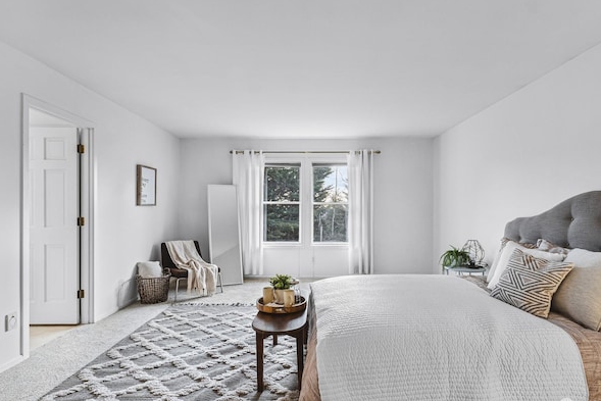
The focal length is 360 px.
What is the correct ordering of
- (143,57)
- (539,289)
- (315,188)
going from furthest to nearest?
(315,188), (143,57), (539,289)

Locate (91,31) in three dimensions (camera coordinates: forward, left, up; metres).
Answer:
(2.53, 1.44, 1.17)

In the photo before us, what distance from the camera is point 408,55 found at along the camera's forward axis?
2870 mm

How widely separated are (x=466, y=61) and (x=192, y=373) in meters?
3.28

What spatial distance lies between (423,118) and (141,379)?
14.3 feet

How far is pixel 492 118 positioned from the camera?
4.19 metres

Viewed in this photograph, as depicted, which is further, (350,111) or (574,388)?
(350,111)

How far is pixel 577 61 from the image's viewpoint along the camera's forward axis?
2.84 m

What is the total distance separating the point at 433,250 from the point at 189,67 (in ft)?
15.9

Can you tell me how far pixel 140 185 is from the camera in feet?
16.0

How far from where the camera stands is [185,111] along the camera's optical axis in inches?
182

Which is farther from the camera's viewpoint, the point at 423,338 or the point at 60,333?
the point at 60,333

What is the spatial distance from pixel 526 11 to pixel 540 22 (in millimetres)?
223

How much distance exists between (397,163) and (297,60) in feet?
12.0

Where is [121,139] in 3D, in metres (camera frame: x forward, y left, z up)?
(4.49, 2.19, 0.75)

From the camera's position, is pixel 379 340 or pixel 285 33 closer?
pixel 379 340

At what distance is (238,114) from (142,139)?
1418mm

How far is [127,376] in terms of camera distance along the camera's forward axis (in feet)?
8.63

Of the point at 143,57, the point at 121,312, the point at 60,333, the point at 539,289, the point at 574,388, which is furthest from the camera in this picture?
the point at 121,312

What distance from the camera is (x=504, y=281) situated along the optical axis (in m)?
2.37

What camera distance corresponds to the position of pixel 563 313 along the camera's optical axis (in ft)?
6.96

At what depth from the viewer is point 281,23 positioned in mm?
2391

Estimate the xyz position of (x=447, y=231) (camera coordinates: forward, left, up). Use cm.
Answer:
(555, -229, -48)
